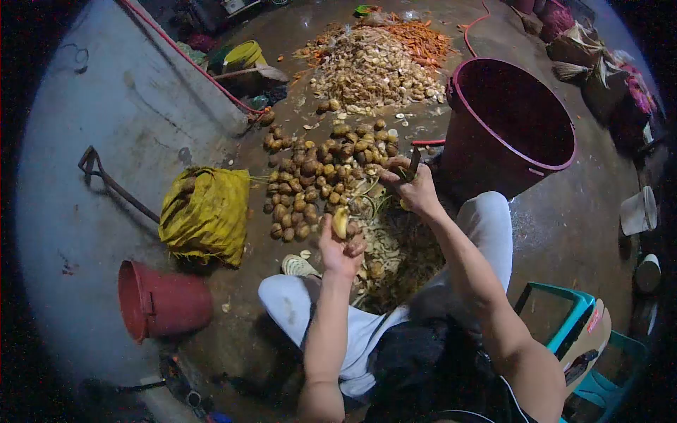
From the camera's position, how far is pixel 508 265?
376 mm

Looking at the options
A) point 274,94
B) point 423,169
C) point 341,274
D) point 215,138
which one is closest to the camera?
point 423,169

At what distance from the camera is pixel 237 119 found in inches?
47.83

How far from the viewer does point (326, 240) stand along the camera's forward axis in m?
0.405

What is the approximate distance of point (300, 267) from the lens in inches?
36.33

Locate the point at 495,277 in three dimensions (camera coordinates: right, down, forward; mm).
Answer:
(282, 129, 328)

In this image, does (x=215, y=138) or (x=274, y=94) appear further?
(x=274, y=94)

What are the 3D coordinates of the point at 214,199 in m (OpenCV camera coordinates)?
(-0.585, -0.046, 0.823)

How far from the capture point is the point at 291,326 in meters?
0.421

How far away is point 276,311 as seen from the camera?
430 millimetres

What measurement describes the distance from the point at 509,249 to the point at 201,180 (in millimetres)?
1130

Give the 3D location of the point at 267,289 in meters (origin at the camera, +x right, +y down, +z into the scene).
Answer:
(-0.186, 0.185, 0.456)

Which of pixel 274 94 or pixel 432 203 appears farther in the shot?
pixel 274 94

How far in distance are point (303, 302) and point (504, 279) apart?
45.9 centimetres

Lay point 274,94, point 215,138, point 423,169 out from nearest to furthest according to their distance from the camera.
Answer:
1. point 423,169
2. point 215,138
3. point 274,94

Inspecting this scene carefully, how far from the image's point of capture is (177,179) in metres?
0.888

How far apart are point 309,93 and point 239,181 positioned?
2.489 feet

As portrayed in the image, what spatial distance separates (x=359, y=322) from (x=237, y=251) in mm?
750

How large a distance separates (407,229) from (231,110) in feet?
4.155

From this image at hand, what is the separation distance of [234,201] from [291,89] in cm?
93.8

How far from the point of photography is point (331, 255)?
0.400 m

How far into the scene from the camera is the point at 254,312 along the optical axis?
1.010 metres
